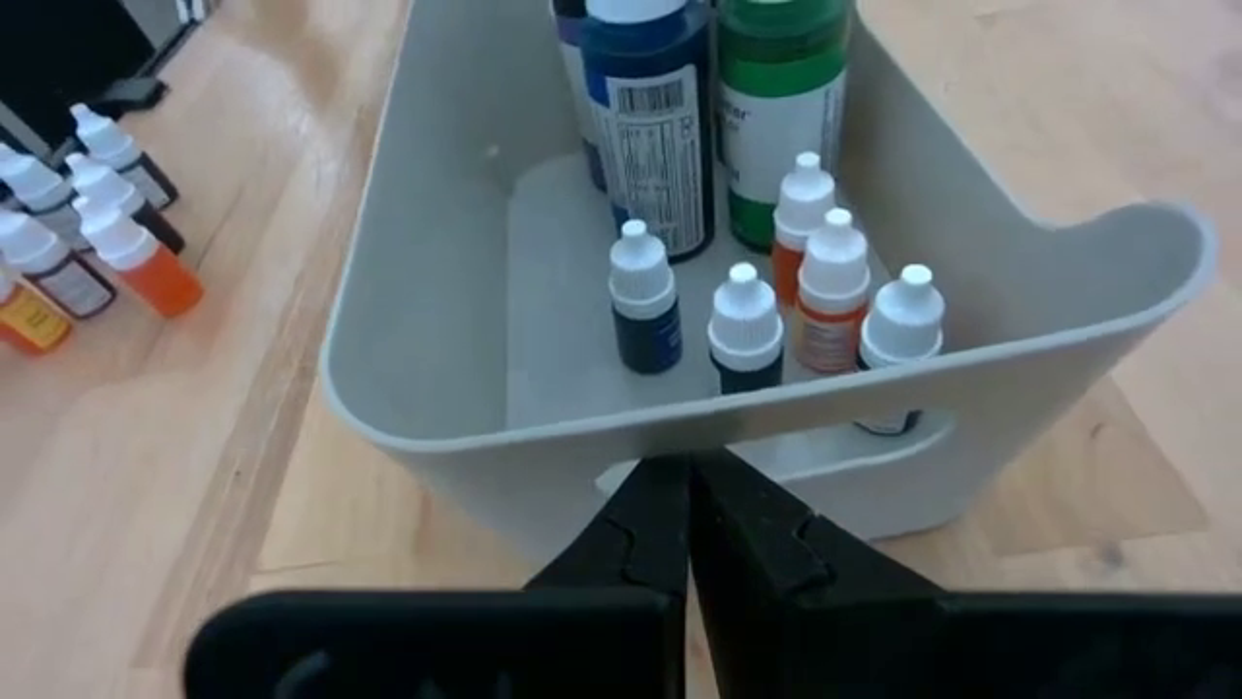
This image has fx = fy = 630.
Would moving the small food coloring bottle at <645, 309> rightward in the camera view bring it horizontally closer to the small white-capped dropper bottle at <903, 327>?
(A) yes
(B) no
A
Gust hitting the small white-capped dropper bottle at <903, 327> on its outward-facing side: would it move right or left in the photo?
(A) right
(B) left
B
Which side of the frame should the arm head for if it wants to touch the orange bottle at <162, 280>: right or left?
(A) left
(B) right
A
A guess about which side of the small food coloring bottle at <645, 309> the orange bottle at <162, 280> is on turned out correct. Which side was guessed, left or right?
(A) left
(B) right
A
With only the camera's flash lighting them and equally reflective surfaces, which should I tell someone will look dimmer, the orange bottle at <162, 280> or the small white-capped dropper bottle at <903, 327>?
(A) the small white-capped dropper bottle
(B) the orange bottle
B
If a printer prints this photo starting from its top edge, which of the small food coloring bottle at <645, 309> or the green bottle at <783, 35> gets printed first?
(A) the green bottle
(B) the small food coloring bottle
A
